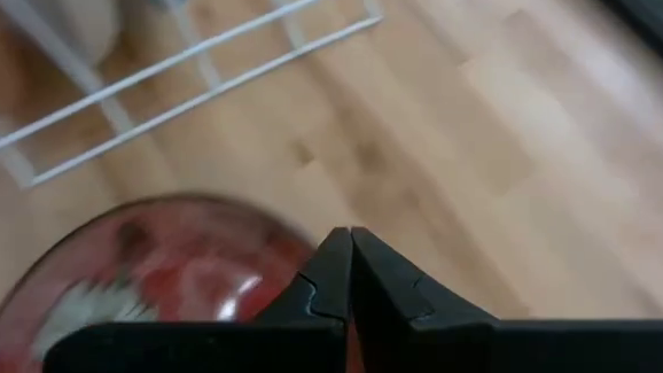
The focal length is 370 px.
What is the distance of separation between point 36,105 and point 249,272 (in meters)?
0.205

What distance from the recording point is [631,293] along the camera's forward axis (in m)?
0.245

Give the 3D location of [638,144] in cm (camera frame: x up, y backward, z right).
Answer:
(3.1, -27.5, 22.6)

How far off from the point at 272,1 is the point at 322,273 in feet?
0.922

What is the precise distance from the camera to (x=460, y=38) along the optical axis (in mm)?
294

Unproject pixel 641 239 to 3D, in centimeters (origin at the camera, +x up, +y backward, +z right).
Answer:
(-3.6, -25.5, 21.1)

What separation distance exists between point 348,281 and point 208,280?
16.9 centimetres

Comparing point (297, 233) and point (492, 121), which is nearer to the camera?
point (297, 233)

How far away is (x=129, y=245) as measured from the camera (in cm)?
21.7

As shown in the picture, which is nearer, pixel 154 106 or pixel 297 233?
pixel 297 233

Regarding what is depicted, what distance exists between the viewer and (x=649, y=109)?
0.283 meters

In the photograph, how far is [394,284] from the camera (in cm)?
7.2

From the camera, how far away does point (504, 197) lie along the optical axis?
25.9 cm

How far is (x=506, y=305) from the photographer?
24.0 cm

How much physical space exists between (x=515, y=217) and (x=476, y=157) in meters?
0.048

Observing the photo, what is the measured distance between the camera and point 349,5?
298 mm

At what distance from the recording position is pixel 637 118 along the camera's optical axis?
0.280 metres

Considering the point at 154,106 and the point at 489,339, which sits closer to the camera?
the point at 489,339

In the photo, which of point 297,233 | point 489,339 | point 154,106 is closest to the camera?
point 489,339

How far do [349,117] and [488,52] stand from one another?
0.125 m

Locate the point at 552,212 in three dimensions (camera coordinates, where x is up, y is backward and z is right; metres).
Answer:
(-0.018, -0.258, 0.152)

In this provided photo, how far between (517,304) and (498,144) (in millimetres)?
110

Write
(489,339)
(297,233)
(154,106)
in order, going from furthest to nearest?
(154,106) → (297,233) → (489,339)
